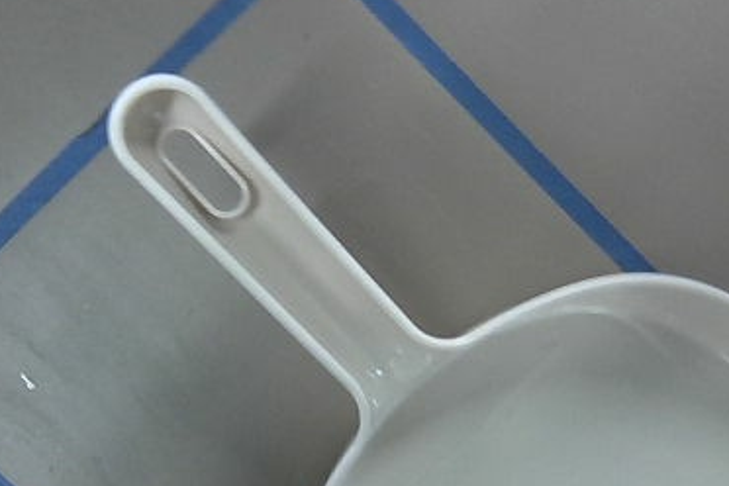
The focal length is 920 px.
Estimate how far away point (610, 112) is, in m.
0.359
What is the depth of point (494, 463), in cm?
36.2
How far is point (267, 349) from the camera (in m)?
0.358
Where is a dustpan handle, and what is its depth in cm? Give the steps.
Pixel: (171, 138)
Opposite edges: (125, 90), (411, 380)
Apparent span = √((411 - 125)² + (380 - 90)²) = 407 px
Actual span ≈ 15.5 cm
Depth = focal length × actual span / apparent span = 920 × 15.5 / 407 = 35.0 cm
